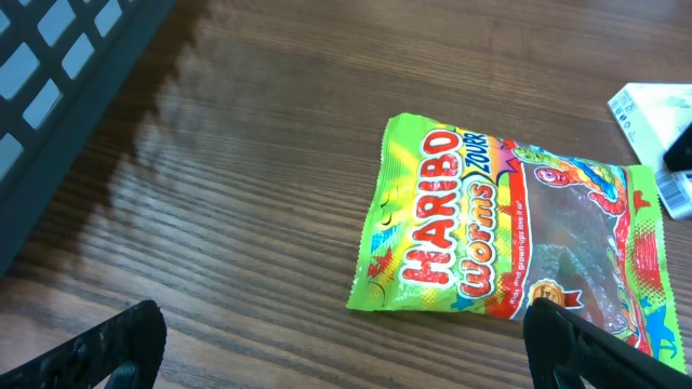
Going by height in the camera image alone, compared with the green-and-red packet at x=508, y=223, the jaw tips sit lower.
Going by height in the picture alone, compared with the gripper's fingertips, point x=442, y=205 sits higher.
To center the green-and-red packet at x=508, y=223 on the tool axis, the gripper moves 9 centimeters to the right and 2 centimeters down.
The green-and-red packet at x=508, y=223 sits 13 centimeters from the gripper's fingertips.
